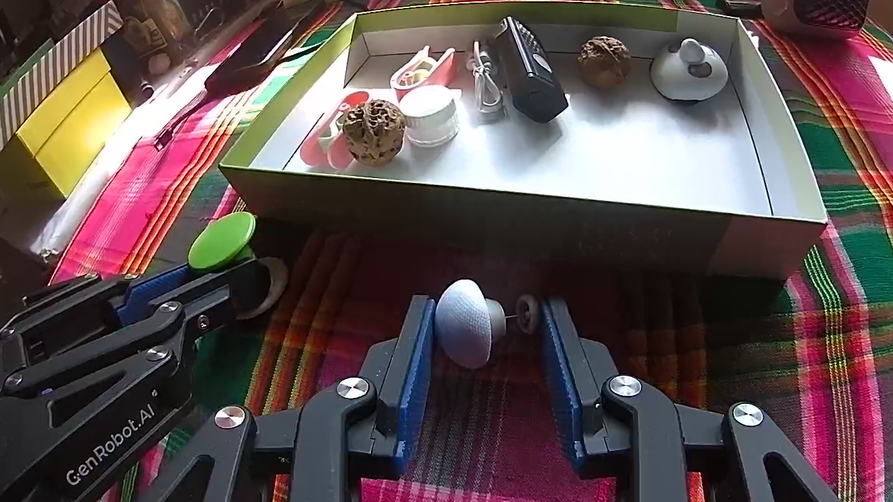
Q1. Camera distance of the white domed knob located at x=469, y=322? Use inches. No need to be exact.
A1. approx. 4 in

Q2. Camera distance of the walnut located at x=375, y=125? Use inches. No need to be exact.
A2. approx. 7 in

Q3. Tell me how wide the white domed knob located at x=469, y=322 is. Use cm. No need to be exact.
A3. approx. 2 cm

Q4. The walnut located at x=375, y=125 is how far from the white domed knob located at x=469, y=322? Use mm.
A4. approx. 101 mm

